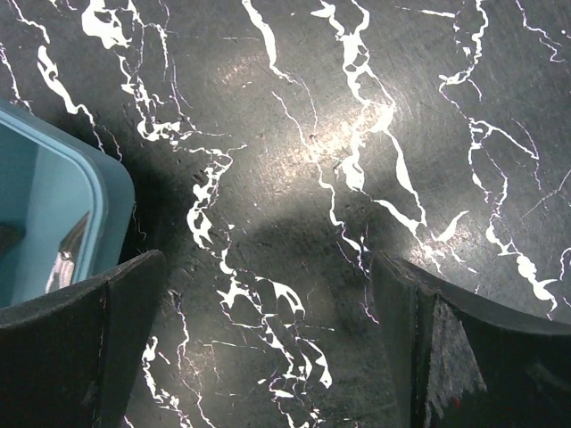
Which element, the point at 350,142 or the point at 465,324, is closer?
the point at 465,324

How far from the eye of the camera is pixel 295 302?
0.748 ft

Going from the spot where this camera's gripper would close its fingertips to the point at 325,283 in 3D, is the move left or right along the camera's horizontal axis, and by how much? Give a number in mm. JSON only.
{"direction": "right", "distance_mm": 33}

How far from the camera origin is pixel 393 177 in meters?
0.206

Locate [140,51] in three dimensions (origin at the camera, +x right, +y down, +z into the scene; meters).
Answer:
(-0.096, -0.109, 0.228)

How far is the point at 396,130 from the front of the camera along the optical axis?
0.202 m

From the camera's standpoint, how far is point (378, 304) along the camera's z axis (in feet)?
0.457

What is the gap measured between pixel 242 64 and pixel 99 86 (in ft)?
0.338

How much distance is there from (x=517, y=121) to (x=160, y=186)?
0.718 ft

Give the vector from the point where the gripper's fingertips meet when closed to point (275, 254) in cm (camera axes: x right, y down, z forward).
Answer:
(0.1, 0.7, 7.7)

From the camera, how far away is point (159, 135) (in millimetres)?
233

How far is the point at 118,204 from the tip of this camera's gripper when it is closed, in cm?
8.0

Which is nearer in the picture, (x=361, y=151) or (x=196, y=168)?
(x=361, y=151)

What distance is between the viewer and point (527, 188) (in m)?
0.191

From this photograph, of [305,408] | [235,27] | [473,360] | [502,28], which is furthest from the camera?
[305,408]

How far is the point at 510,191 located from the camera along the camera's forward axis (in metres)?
0.193

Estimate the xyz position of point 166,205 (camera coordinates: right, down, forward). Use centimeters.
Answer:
(-8.2, -0.8, 23.9)

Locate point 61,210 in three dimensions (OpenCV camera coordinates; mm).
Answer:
(-139, -4, 215)

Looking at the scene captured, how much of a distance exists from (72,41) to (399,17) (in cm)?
21.4

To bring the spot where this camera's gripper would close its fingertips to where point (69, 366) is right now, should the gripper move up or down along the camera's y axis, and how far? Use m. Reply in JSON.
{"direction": "down", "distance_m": 0.018}

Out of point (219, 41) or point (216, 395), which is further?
point (216, 395)

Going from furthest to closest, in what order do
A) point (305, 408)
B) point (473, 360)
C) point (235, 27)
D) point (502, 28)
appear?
point (305, 408), point (235, 27), point (502, 28), point (473, 360)

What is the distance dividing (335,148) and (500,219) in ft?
0.334

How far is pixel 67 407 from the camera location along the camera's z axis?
0.261 feet

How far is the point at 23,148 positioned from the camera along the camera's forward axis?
21.1 centimetres

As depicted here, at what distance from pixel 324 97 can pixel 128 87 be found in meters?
0.132

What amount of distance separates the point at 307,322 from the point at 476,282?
105 millimetres
